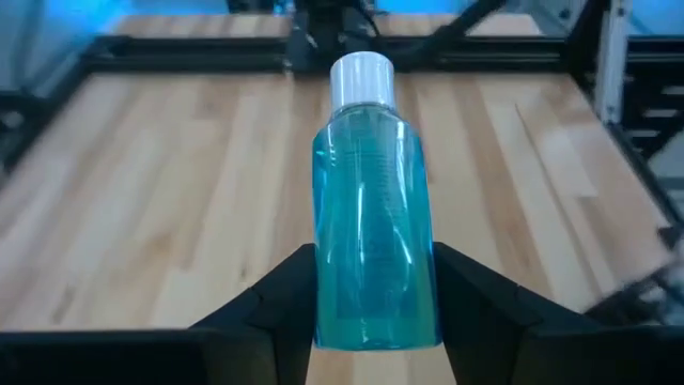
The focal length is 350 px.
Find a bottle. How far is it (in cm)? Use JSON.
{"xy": [373, 232], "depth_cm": 9.2}
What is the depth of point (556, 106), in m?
0.465
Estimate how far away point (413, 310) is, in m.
0.087
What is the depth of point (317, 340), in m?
0.091
